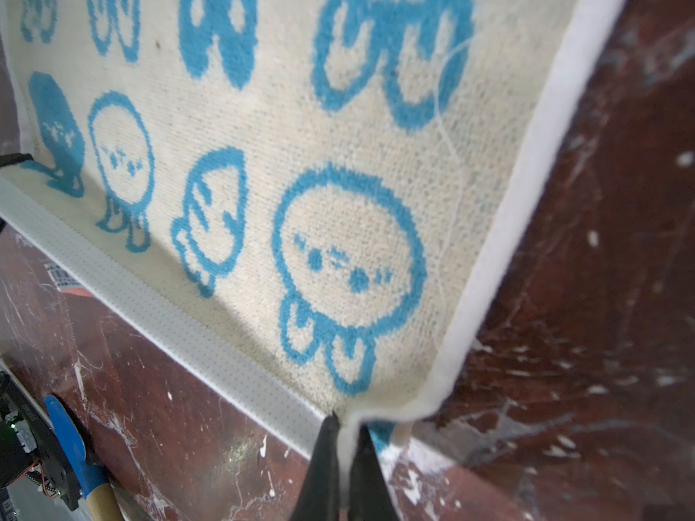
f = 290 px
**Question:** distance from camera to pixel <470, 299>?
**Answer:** Around 78 mm

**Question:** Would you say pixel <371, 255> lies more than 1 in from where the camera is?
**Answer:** Yes

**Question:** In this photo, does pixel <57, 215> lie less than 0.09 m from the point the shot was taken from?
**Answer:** No

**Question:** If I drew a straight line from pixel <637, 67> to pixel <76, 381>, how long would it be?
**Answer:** Around 374 mm

